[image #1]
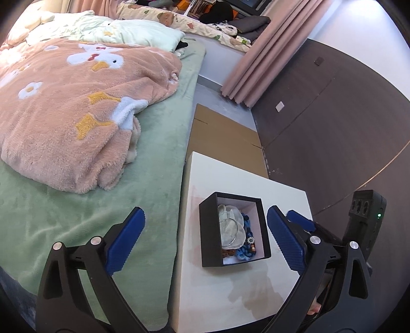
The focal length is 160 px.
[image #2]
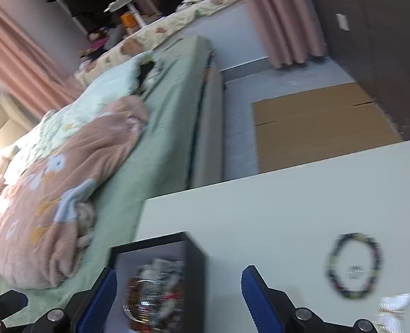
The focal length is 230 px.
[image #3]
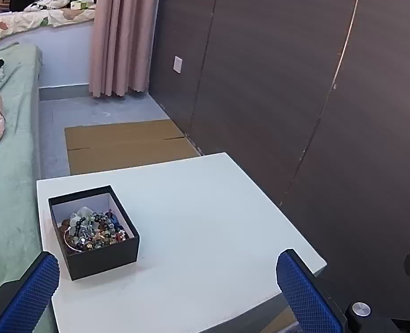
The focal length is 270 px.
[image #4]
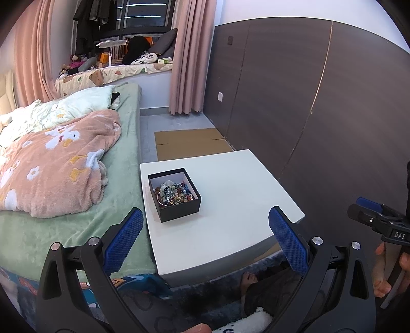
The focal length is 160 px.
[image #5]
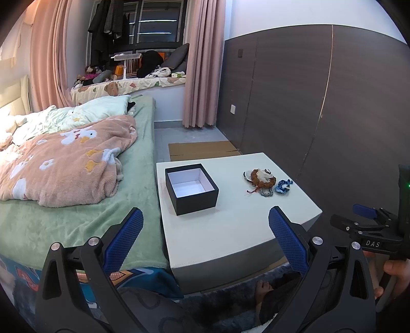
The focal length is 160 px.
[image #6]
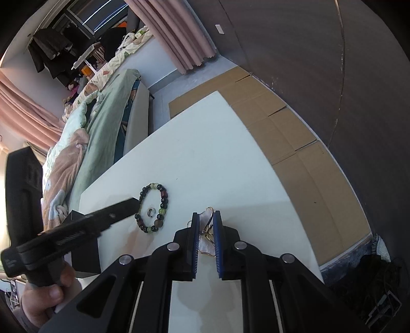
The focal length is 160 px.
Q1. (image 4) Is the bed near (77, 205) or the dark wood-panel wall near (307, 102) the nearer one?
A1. bed

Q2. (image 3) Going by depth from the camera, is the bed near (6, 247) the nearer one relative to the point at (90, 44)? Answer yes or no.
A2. Yes

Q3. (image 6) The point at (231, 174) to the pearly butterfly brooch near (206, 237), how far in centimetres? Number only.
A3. 7.1

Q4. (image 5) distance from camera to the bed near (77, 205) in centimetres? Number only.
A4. 32.1

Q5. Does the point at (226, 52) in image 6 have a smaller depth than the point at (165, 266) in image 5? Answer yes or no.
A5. No

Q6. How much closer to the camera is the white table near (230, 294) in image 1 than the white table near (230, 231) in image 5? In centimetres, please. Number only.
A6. 13.2

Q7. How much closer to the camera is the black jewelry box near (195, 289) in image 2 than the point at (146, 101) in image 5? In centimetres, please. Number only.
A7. 115.4

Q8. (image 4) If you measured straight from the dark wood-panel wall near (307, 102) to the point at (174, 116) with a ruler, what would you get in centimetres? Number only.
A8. 156.3

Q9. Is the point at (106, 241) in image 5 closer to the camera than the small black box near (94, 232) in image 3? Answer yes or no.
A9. Yes

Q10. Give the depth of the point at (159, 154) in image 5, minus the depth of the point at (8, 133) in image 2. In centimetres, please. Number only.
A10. -24.8

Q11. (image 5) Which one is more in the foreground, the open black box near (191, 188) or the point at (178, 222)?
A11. point at (178, 222)

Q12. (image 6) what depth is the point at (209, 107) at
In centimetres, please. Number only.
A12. 23.1

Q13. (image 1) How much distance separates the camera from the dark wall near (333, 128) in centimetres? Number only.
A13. 73.6

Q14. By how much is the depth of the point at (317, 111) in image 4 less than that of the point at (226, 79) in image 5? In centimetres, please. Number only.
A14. 103.7

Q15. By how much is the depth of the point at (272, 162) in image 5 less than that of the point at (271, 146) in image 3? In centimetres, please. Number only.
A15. 44.8

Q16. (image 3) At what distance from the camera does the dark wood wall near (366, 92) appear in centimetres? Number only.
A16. 66.6

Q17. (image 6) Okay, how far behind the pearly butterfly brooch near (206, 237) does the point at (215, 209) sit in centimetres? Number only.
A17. 3.3

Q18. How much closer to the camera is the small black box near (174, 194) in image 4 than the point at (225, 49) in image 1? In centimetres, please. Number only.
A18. 91.0

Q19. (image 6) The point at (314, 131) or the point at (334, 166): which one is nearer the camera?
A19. point at (334, 166)

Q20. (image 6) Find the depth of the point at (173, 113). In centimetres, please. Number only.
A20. 113.9

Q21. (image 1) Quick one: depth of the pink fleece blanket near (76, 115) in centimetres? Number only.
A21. 17.4

